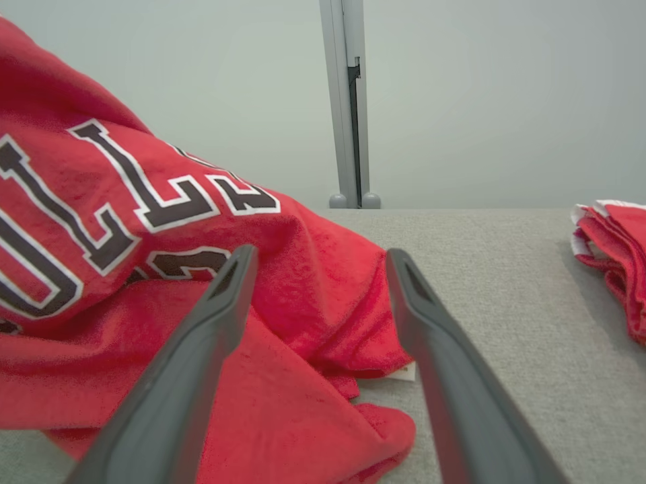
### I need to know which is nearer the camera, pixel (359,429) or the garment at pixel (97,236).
the garment at pixel (97,236)

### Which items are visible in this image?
Visible are a red cloth with lettering, a folded red and white cloth, a light grey surface, a pale panelled wall and two grey gripper fingers.

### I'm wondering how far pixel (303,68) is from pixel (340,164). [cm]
18.4 centimeters

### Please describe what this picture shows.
The picture shows a gripper's two fingers in front of a crumpled red fabric item with dark, white-outlined letters, with another red item folded at the right on a light grey surface.

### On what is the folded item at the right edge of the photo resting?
It is resting on the light grey surface.

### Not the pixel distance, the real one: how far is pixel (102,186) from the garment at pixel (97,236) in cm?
1.9 centimeters

